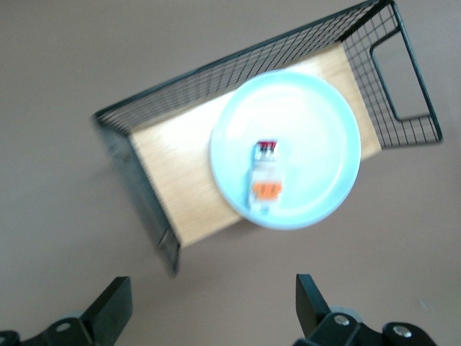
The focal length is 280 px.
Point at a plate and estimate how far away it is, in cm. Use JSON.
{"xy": [293, 108], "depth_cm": 33.8}
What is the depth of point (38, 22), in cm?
44.2
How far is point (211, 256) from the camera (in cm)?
50.4
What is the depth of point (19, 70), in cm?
44.2
